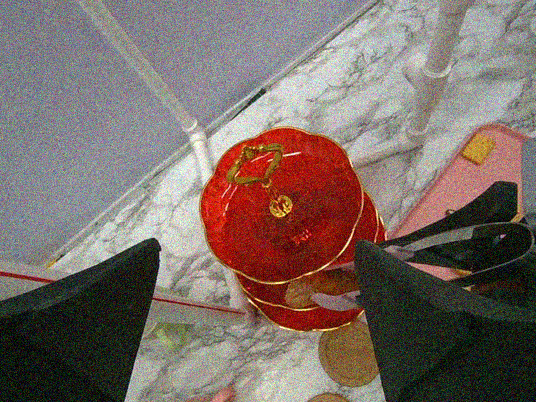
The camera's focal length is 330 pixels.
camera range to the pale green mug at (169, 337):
18.4 inches
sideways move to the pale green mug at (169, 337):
5.4 inches to the left
